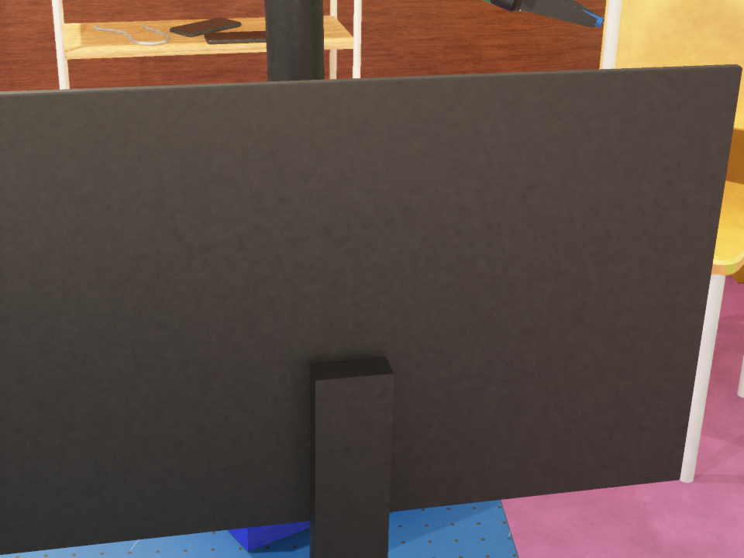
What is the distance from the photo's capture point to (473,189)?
2.711ft

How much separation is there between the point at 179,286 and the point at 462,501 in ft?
0.94

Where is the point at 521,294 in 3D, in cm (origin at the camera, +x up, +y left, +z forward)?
(-1.1, -10.7, 86.9)

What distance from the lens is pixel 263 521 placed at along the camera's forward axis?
2.965 ft

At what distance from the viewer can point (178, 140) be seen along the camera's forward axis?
769 millimetres

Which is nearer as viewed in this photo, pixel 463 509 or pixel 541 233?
pixel 541 233

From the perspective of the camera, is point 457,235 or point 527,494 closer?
point 457,235

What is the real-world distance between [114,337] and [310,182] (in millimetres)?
168

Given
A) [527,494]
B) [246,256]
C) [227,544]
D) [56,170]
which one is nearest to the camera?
[56,170]

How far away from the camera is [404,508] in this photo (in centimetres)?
92.7

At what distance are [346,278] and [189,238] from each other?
112 millimetres

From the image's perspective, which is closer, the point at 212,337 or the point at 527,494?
the point at 212,337

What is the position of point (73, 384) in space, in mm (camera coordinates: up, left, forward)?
(-72, 202, 824)

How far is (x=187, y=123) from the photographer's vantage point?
765 mm

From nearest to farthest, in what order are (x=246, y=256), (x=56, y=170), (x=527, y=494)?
(x=56, y=170) < (x=246, y=256) < (x=527, y=494)

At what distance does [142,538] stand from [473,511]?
39.1 centimetres

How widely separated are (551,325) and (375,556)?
0.710 feet

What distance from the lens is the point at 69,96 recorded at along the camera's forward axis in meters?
0.74

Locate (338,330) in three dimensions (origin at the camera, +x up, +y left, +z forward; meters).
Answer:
(-0.036, 0.024, 0.850)

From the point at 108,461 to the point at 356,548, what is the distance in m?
0.19

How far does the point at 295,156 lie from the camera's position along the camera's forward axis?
78.9 cm

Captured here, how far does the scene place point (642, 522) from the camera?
2189 millimetres

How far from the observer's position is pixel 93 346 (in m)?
0.81
